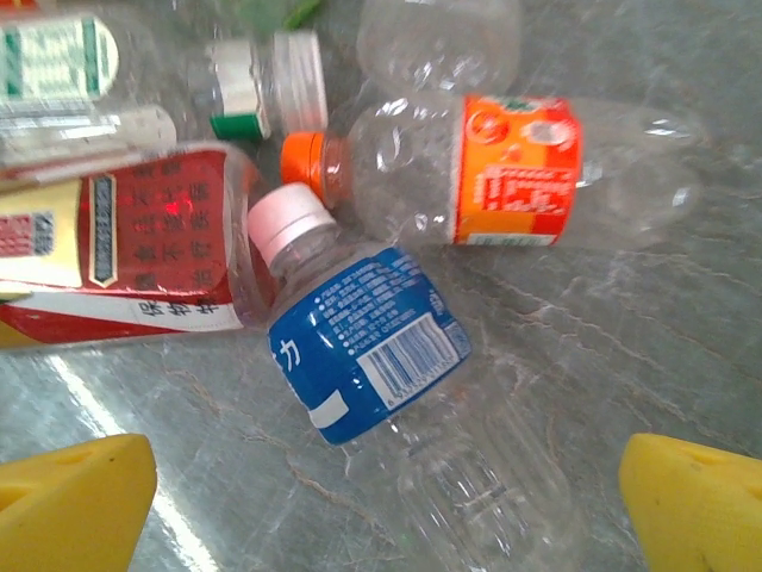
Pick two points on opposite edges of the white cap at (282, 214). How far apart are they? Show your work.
Physical span ≈ 1.9 cm
Opposite edges: (269, 193), (297, 237)
Apparent span = sqrt((297 - 269)^2 + (237 - 193)^2) = 52 px
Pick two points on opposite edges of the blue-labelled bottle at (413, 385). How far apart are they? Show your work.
Physical span ≈ 5.6 cm
Opposite edges: (330, 442), (470, 348)
Apparent span = sqrt((470 - 330)^2 + (442 - 348)^2) = 169 px
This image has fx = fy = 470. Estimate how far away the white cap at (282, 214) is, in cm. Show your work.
Depth = focal length * physical span / apparent span = 470 * 1.9 / 52 = 17.2 cm
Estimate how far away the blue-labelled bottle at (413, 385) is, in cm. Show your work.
Depth = focal length * physical span / apparent span = 470 * 5.6 / 169 = 15.6 cm
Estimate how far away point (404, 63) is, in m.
0.181
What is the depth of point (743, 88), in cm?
22.9
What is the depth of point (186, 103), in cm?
17.6
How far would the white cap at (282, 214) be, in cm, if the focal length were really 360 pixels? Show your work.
Depth = focal length * physical span / apparent span = 360 * 1.9 / 52 = 13.2 cm
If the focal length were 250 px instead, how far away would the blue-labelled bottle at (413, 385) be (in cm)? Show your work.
Depth = focal length * physical span / apparent span = 250 * 5.6 / 169 = 8.3 cm
